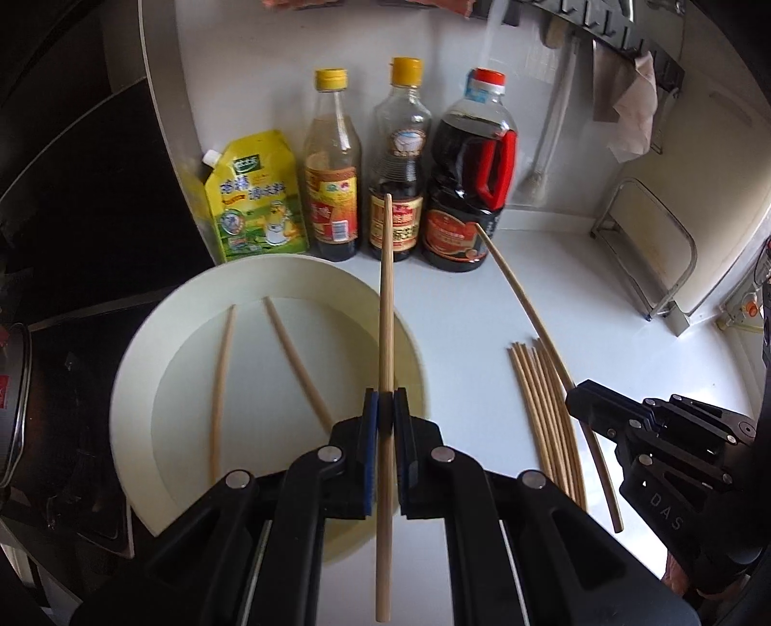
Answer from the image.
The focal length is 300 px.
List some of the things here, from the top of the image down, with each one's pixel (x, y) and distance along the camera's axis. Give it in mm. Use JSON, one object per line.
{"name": "glass bottle yellow cap", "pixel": [326, 79], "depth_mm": 203}
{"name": "soy sauce bottle", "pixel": [403, 122], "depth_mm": 242}
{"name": "soy sauce bottle", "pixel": [473, 147], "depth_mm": 257}
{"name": "soy sauce bottle", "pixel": [332, 150], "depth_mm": 268}
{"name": "yellow seasoning pouch", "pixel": [251, 189], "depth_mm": 325}

